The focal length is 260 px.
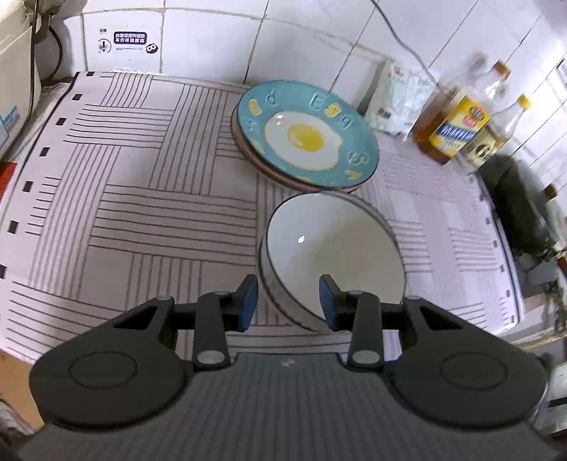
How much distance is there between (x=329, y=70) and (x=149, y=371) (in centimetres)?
47.7

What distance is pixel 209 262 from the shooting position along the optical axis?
25.4 centimetres

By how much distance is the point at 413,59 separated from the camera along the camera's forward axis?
0.37 meters

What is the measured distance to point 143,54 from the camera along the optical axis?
32.9 centimetres

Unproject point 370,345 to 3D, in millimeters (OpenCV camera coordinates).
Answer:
(23, 33, 65)

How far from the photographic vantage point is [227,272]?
0.26 m

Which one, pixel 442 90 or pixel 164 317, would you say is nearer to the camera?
pixel 164 317

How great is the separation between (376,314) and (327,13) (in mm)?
415

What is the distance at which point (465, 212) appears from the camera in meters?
0.46

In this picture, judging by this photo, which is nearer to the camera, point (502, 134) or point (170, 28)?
point (170, 28)

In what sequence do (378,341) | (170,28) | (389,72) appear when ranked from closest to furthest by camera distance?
(378,341) → (170,28) → (389,72)

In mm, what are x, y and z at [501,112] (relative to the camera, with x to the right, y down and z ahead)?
(465, -241, 394)

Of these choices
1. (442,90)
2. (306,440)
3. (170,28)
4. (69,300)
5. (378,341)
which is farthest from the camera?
(442,90)

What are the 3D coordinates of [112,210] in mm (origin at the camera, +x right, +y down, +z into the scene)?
(-188, -15, 242)

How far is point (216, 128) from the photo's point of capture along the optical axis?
1.127 ft

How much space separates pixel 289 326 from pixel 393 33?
454 millimetres

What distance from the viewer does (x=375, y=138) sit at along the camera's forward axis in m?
0.36

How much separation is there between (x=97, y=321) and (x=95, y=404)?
208 millimetres

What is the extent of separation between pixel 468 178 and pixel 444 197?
171 mm

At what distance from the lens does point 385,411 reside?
0.04 m

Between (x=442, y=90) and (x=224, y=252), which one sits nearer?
(x=224, y=252)

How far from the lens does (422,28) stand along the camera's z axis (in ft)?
1.00

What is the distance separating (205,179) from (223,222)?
6.1cm
